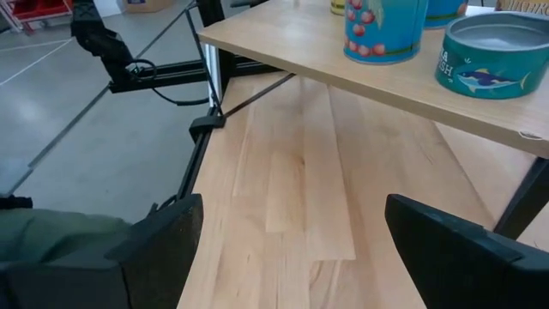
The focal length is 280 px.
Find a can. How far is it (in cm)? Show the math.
Position in the image: (383, 21)
Endpoints: (346, 32), (421, 32)
Size in the image = 421 - 346 = 75 px
True size ≈ 6.1 cm
Depth = focal length · true size / size in the image = 280 · 6.1 / 75 = 22.8 cm
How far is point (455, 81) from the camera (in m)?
0.190
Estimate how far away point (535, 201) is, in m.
0.213
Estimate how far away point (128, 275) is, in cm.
6.0
